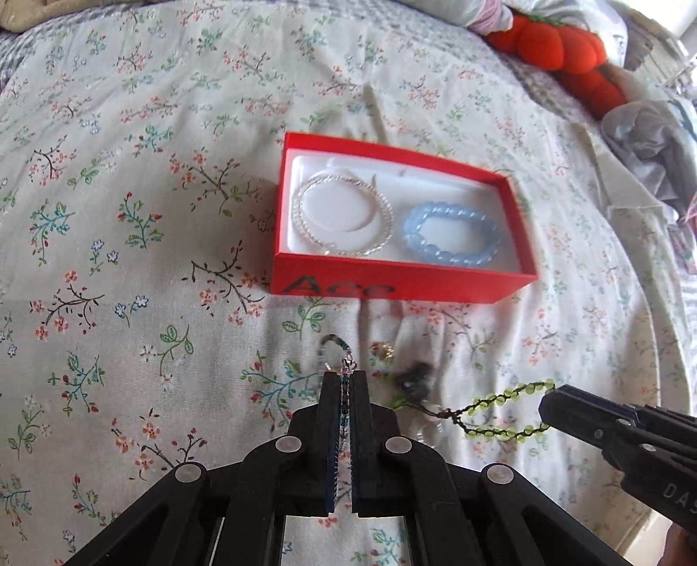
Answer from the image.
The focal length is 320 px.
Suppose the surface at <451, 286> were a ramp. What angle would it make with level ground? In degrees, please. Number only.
89
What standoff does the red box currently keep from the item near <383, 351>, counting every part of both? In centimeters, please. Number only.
2.9
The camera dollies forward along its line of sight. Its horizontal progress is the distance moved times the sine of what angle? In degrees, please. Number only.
29
